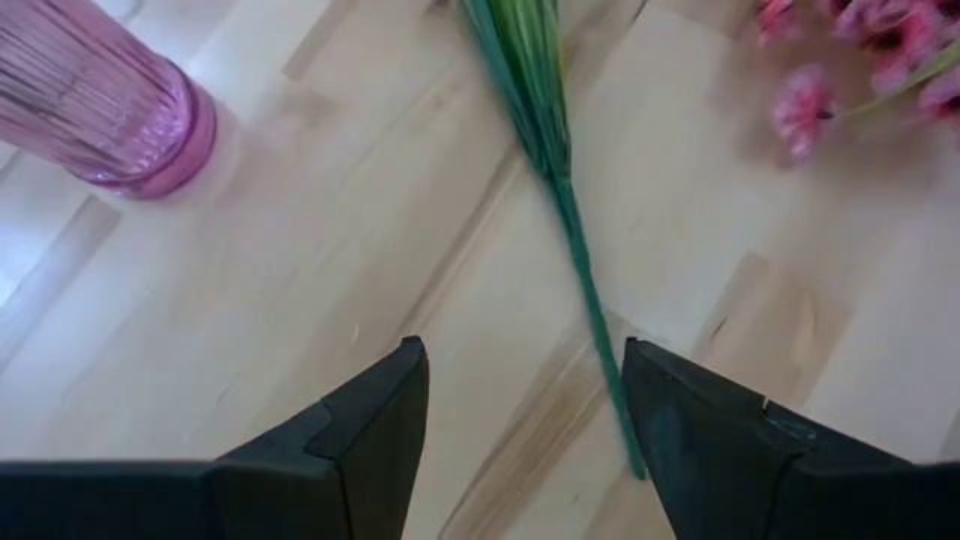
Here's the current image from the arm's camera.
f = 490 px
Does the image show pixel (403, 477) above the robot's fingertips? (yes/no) No.
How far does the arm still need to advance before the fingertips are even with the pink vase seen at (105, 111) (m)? About 0.09 m, forward only.
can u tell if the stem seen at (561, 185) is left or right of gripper Looks like right.
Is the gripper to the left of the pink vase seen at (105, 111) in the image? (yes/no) no
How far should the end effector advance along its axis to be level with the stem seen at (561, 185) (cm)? Roughly 10 cm ahead of the tips.
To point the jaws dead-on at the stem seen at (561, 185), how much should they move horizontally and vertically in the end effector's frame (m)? The gripper should go 0.02 m right and 0.02 m up.
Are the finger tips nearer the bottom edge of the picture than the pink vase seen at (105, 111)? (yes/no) Yes.
